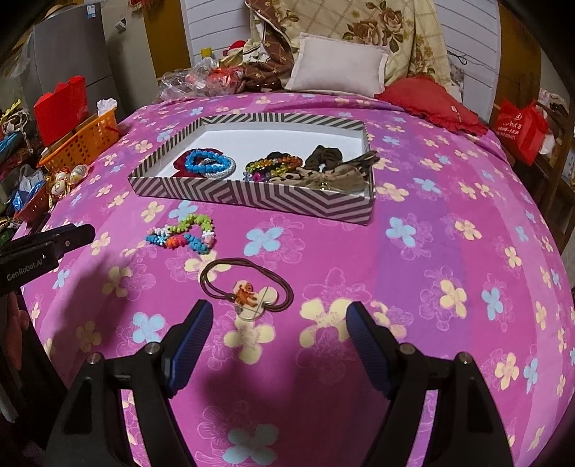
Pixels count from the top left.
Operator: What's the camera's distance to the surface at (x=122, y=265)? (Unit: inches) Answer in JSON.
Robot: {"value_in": 7.9}
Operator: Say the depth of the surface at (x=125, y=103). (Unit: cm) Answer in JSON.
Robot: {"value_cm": 121.8}
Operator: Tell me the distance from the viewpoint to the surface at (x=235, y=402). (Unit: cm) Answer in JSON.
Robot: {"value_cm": 11.9}
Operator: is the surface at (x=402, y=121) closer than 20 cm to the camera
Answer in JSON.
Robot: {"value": false}
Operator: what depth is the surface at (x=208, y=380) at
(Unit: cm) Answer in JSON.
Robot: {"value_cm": 12.9}
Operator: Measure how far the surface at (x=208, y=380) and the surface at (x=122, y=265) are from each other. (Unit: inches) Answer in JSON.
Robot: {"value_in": 6.4}
